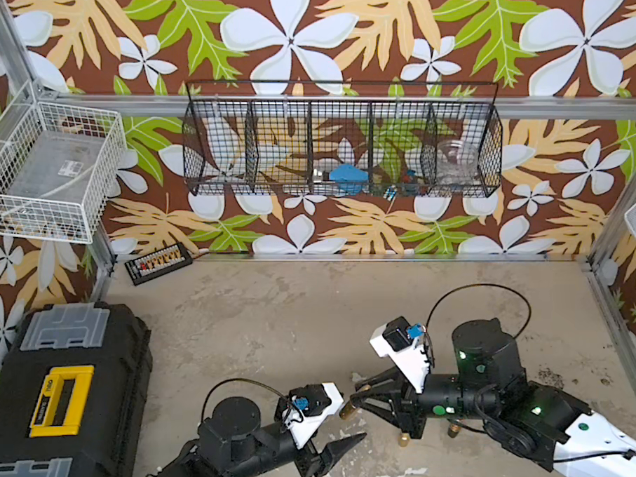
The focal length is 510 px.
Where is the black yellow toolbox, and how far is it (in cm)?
(52, 452), 74.0 cm
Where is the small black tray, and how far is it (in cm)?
(169, 260), 120.7 cm
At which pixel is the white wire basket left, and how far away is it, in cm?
(50, 172), 87.0 cm
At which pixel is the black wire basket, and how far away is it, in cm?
(332, 139), 98.5 cm
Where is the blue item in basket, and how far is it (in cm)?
(353, 179), 95.4 cm
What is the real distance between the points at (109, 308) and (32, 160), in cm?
28.6
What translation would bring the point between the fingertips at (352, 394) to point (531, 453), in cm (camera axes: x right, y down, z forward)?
18.7, 3.8, -15.6
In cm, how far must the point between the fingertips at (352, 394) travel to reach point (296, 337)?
38.9
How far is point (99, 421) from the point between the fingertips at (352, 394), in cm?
39.2
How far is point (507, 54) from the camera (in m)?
0.890
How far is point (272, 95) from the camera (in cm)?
93.0
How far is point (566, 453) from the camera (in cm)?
52.8
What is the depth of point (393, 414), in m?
0.673
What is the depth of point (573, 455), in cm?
52.3
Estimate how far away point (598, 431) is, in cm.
53.3
